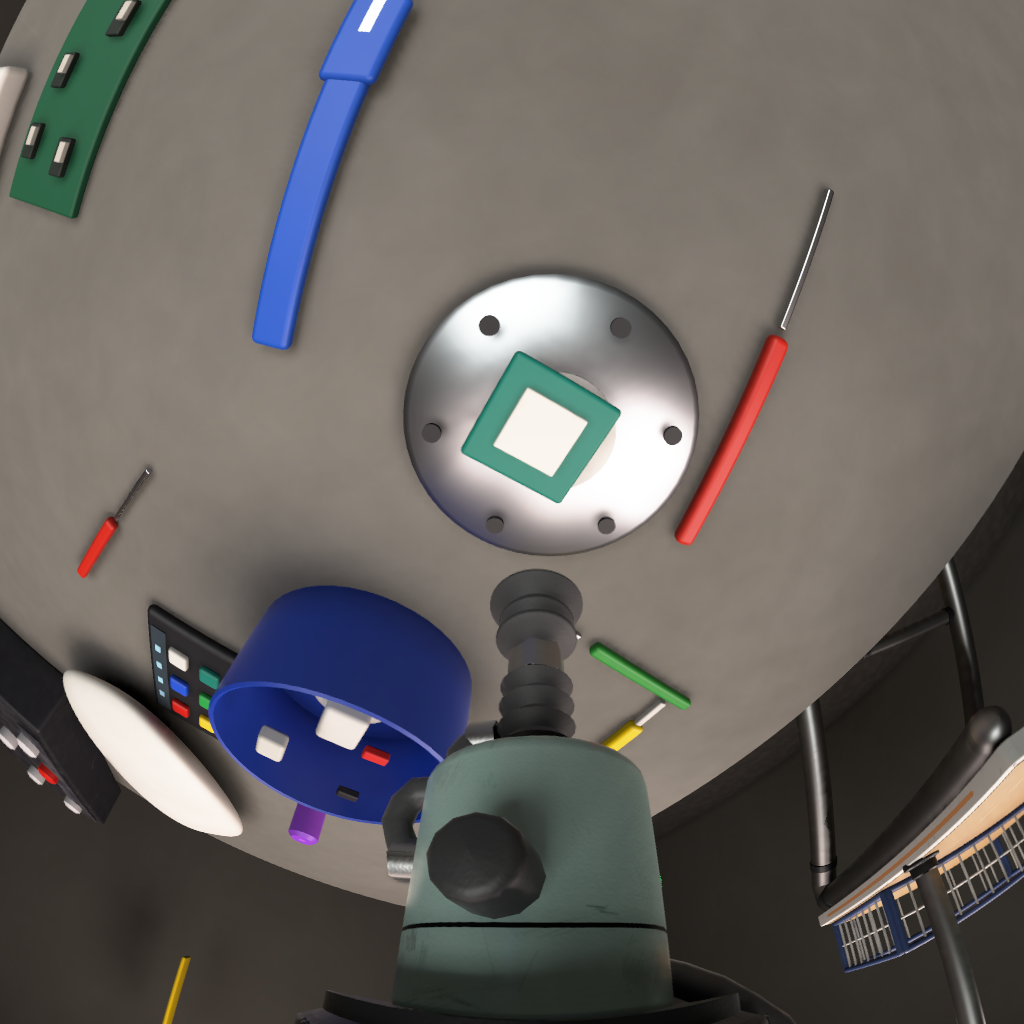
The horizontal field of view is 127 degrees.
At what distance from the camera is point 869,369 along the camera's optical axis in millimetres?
256

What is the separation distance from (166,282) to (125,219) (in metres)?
0.076

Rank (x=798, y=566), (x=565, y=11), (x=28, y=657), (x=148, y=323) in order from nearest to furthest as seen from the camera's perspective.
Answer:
(x=565, y=11), (x=148, y=323), (x=798, y=566), (x=28, y=657)

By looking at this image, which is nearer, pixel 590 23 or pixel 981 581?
pixel 590 23

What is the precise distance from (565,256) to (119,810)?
2.858 meters

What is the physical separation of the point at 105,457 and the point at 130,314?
0.144 meters

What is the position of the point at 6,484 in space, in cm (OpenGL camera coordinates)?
(-63.9, 3.5, -32.9)

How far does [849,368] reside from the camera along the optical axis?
0.258 m

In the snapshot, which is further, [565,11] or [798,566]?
[798,566]

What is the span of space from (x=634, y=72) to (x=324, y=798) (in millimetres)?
640

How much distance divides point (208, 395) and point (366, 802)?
40.0 centimetres

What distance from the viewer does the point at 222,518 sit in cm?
33.5

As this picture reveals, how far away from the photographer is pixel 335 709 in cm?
34.1

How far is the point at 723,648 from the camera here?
383 millimetres

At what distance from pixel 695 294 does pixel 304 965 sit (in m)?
2.794

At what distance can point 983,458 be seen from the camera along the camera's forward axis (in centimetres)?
27.7

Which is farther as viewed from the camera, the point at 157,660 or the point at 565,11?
the point at 157,660

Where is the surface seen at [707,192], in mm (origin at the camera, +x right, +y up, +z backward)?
(118, 192, -214)

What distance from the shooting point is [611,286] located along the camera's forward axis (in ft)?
0.787

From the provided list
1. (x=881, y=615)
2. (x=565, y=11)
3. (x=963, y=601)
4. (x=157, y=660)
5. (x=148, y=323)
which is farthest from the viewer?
(x=963, y=601)

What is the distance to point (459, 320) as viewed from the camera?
9.86 inches

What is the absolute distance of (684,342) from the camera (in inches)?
10.29

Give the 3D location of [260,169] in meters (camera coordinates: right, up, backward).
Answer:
(-0.163, 0.221, -0.209)
